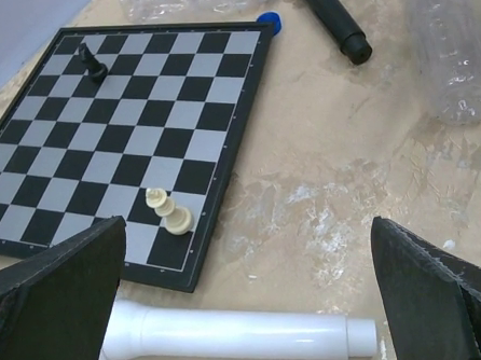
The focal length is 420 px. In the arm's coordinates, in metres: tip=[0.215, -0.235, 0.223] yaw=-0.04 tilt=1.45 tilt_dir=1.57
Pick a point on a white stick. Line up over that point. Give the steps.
White stick: at (141, 330)
Where the gripper would land: (319, 335)
Error right in the picture ≈ -0.131 m
Error up in the picture ≈ 0.008 m
Picture right, in the arm's axes = (cos(yaw), sin(yaw)) = (cos(-0.04), sin(-0.04)) = (0.999, -0.040)
Picture up, in the arm's axes = (-sin(yaw), cos(yaw)) = (0.040, 0.999)
Move = error right × picture right + error up × picture up = -0.131 × (0.999, -0.040) + 0.008 × (0.040, 0.999) = (-0.131, 0.013) m
Goal = tip + move = (0.215, -0.235) + (-0.131, 0.013) = (0.084, -0.222) m
Distance to move = √((-0.131)² + 0.013²) = 0.132 m
Lined up to begin with (within 0.02 m)? 0.132 ≥ 0.02, so no
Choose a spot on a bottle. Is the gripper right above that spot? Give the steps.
Bottle: at (461, 84)
Where the gripper would land: (319, 335)
Error right in the picture ≈ 0.146 m
Error up in the picture ≈ 0.212 m
Picture right, in the arm's axes = (cos(yaw), sin(yaw)) = (cos(-0.04), sin(-0.04)) = (0.999, -0.040)
Picture up, in the arm's axes = (-sin(yaw), cos(yaw)) = (0.040, 0.999)
Move = error right × picture right + error up × picture up = 0.146 × (0.999, -0.040) + 0.212 × (0.040, 0.999) = (0.154, 0.206) m
Goal = tip + move = (0.215, -0.235) + (0.154, 0.206) = (0.369, -0.029) m
Distance to move = √(0.154² + 0.206²) = 0.257 m
Lined up (within 0.02 m)? 0.257 ≥ 0.02, so no
